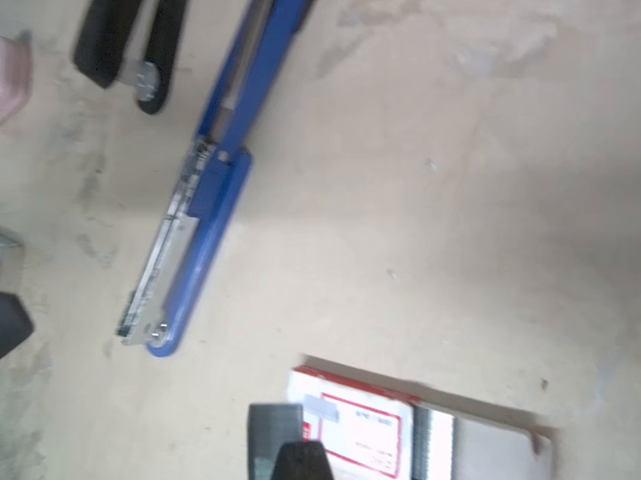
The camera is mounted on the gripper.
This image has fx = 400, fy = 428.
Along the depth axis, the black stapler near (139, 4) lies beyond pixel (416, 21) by 73 mm.
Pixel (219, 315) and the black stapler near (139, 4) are 212 mm apart.
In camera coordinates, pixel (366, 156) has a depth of 216 mm.
